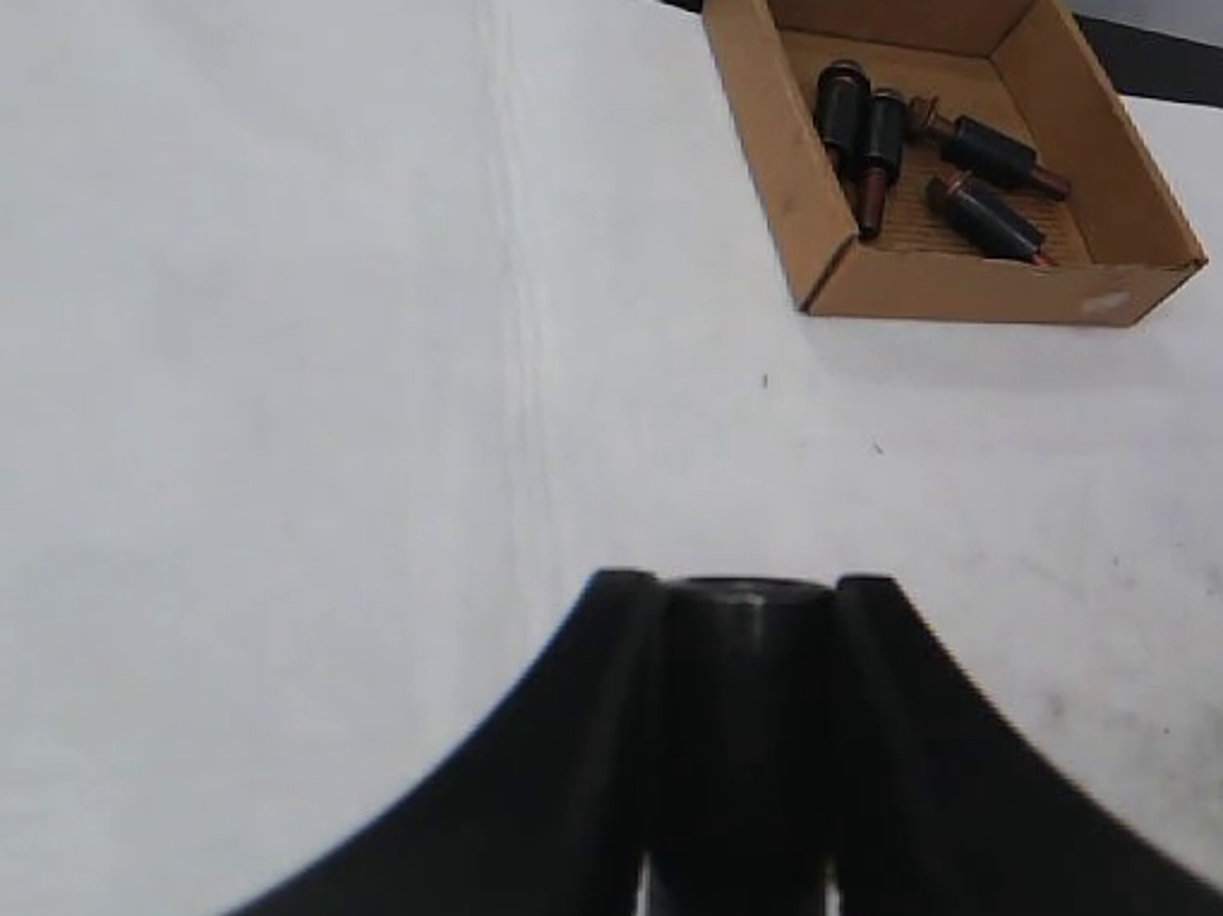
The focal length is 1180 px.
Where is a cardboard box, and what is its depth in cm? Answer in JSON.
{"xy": [970, 286], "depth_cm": 40.2}
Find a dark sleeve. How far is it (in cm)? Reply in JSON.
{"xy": [734, 828], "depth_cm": 10.7}
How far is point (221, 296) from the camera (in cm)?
31.8
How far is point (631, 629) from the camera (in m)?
0.100
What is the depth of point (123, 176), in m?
0.329
